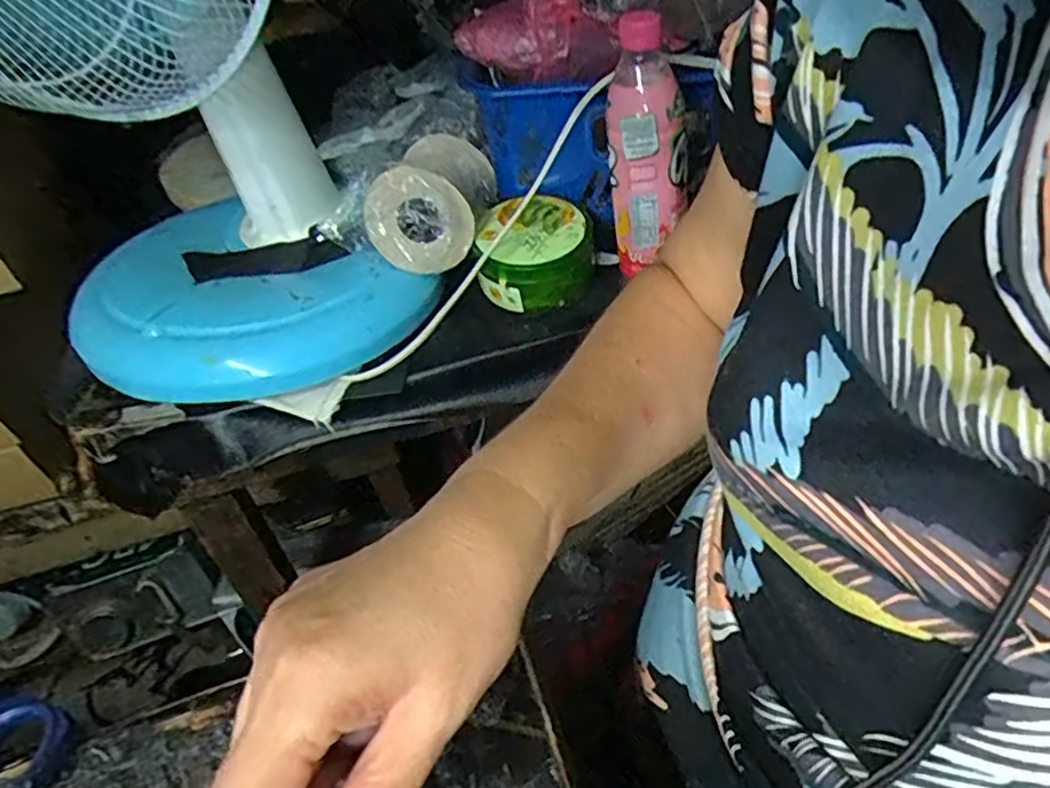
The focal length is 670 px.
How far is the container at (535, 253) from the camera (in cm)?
58.1
